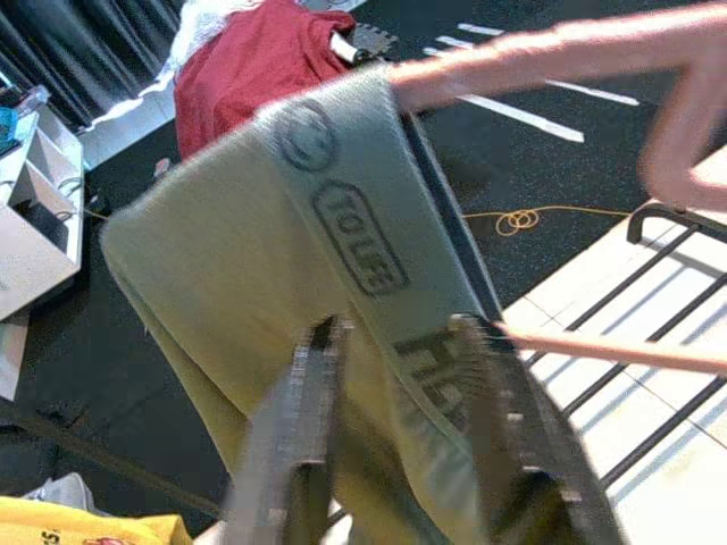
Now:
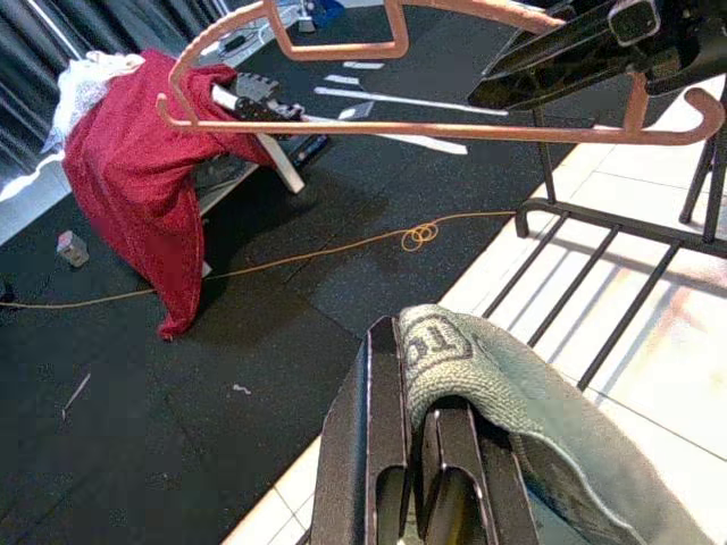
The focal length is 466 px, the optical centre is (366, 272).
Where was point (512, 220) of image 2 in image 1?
[625, 223]
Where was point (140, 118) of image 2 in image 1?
[255, 57]
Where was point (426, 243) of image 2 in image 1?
[523, 230]
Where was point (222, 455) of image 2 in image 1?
hidden
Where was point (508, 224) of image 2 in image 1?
[618, 225]
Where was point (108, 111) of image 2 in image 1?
[225, 46]
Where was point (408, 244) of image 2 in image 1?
[503, 228]
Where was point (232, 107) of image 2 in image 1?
[350, 58]
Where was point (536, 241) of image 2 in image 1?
[650, 250]
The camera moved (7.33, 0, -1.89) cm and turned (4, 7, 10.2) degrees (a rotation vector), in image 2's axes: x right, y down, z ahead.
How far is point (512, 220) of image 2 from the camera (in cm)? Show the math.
Match in image 1: (625, 223)
Lens distortion: small
Corrected for the turn = (625, 223) rotated by (-4, -7, -10.2) degrees = (545, 220)
Parallax in x = 545 − 512 = 33 px
Pixels from centre = 545 − 366 = 179 px
Depth = (focal length × move right − pixels from centre × move ahead) / parallax = (466 × 7.33 − 179 × (-1.89)) / 33 = (3415.78 − (-338.31)) / 33 = 3754.09 / 33 = 113.8 cm
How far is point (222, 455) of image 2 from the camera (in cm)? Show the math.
Match in image 1: hidden, so can't triangulate
Depth by eye ≈ 102.9 cm
